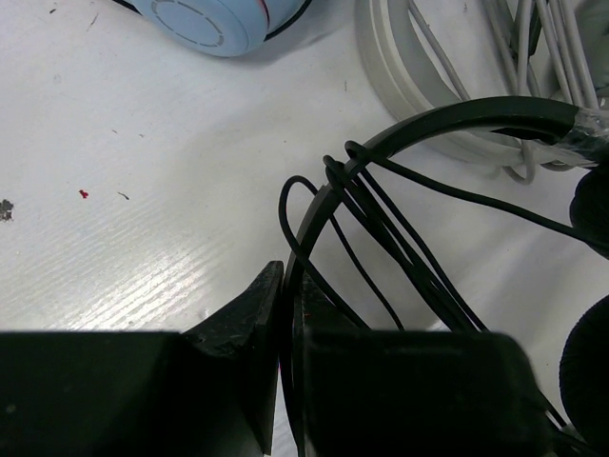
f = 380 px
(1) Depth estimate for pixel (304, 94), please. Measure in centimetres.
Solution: That's 21.5 centimetres.
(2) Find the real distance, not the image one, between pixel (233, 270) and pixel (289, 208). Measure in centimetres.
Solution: Straight line: 4.6 centimetres.
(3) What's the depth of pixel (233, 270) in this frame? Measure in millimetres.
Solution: Roughly 206 millimetres from the viewpoint.
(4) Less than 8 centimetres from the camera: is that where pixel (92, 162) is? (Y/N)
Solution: N
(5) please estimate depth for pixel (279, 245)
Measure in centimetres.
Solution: Roughly 21.0 centimetres.
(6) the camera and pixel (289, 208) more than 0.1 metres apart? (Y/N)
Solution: Y
